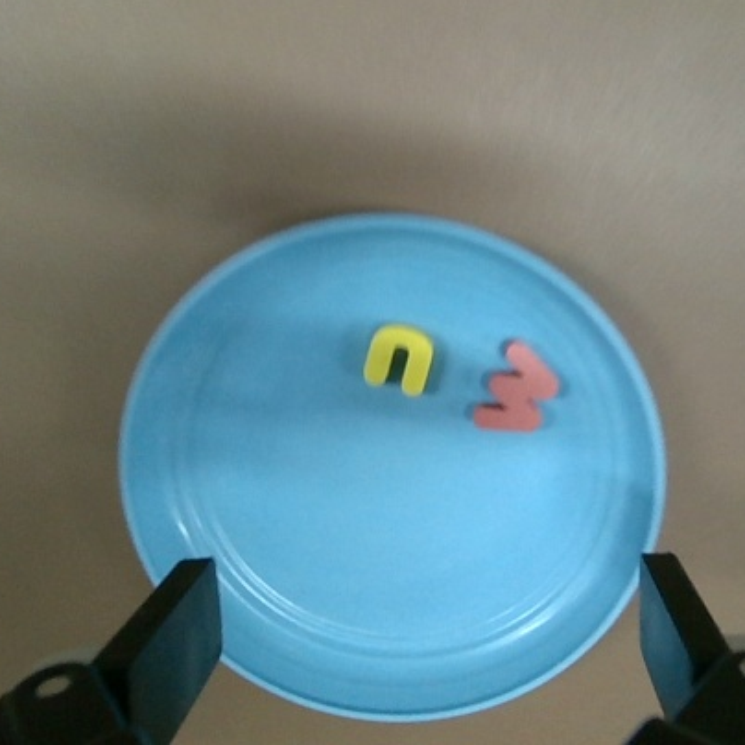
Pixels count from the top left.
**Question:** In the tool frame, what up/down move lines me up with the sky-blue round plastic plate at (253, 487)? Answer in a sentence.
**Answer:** In the gripper frame, the vertical correction needed to align with the sky-blue round plastic plate at (253, 487) is 25 mm down.

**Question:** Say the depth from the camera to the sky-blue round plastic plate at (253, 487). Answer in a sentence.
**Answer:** The depth is 279 mm.

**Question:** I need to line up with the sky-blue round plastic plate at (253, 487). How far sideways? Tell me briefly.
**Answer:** For the sky-blue round plastic plate at (253, 487): 76 mm left.

